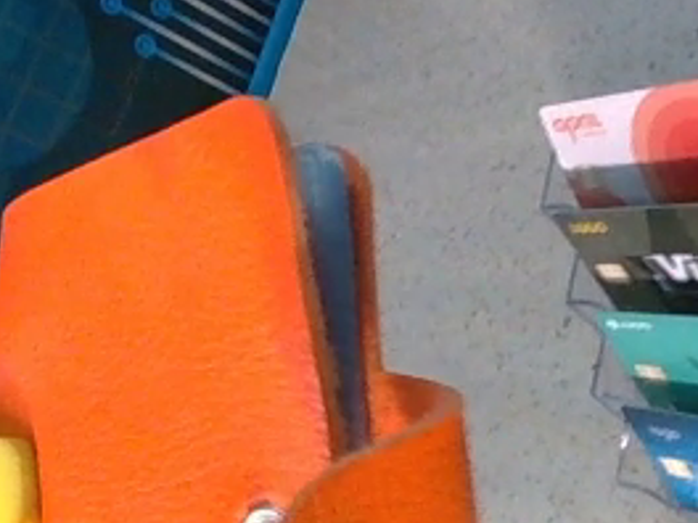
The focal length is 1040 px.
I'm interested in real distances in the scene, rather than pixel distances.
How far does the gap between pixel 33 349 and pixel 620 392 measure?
30.5 cm

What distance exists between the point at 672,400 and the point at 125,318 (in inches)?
9.64

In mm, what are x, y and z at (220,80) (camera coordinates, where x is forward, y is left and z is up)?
(889, 110, 156)

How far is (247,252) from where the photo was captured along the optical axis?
0.386 ft

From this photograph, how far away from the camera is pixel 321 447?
110mm

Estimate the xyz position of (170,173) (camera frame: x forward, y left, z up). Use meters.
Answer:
(0.127, 0.022, 0.011)

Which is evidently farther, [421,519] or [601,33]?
[601,33]

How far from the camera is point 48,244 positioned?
147 millimetres

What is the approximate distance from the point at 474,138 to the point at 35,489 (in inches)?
17.44

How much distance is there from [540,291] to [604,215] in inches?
6.21

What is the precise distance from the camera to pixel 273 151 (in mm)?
115

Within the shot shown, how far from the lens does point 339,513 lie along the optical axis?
0.104 meters

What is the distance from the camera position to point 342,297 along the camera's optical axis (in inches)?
4.80

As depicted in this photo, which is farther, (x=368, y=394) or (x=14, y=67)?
(x=14, y=67)

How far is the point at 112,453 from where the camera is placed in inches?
5.29

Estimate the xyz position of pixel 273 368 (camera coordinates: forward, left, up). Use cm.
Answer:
(11.5, 0.8, -1.2)

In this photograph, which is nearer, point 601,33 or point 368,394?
point 368,394

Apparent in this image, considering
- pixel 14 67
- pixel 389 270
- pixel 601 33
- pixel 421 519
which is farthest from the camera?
pixel 14 67

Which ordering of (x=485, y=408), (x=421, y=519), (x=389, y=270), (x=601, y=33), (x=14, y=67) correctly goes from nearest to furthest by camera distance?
(x=421, y=519) < (x=485, y=408) < (x=601, y=33) < (x=389, y=270) < (x=14, y=67)

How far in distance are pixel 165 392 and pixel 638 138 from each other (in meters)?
0.218

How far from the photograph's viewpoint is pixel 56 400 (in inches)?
5.70

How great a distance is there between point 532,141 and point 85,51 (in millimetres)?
444

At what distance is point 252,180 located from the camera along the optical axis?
0.117 metres
